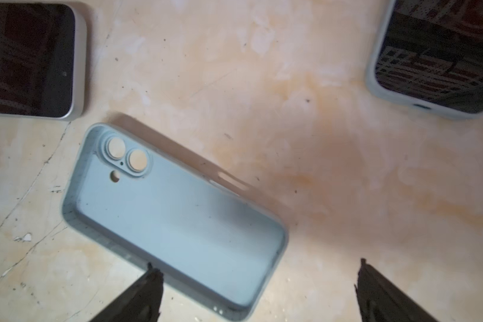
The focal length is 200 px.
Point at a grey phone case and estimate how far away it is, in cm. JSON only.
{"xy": [165, 217], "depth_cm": 14.2}
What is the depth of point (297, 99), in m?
0.13
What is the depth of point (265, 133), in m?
0.13
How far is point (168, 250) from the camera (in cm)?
14.3
